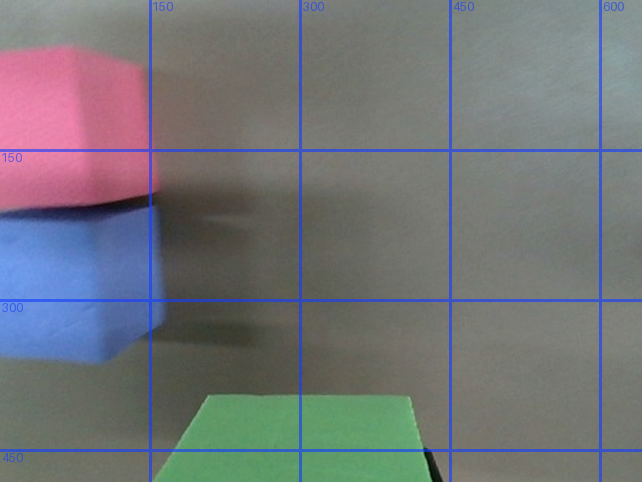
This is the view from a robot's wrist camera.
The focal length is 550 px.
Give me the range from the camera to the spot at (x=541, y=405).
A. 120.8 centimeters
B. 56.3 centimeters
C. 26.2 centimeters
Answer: C
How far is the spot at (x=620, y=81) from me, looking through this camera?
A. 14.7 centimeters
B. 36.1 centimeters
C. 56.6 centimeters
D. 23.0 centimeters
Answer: D
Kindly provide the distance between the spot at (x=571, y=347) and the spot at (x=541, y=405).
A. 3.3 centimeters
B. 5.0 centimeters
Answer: A
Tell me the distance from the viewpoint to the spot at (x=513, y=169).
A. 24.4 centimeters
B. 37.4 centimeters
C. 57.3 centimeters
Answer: A
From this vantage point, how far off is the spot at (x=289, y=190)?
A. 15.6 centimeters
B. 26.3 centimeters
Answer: B
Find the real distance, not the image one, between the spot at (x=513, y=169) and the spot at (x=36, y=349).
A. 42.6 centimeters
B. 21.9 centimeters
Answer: B
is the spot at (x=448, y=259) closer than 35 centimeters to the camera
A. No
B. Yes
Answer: B
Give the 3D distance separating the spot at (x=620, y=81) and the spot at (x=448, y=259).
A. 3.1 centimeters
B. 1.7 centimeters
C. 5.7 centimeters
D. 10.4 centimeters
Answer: D
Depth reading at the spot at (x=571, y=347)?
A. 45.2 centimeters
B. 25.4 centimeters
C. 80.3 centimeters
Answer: B
